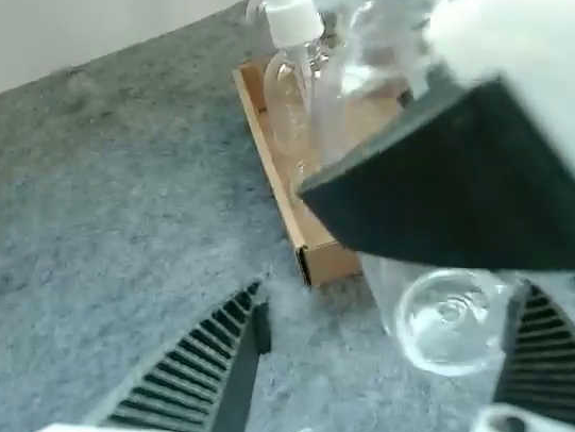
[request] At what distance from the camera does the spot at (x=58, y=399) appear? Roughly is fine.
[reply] around 240 mm
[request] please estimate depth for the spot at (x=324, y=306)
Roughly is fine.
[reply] around 246 mm
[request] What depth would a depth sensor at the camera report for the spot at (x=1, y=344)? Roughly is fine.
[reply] around 262 mm
